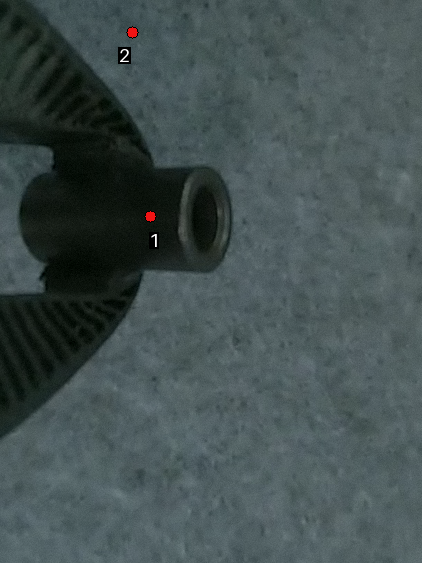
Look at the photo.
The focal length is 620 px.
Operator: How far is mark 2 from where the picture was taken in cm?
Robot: 16.5 cm.
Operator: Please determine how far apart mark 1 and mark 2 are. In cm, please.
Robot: 8.1 cm.
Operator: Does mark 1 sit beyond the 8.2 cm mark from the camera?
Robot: Yes.
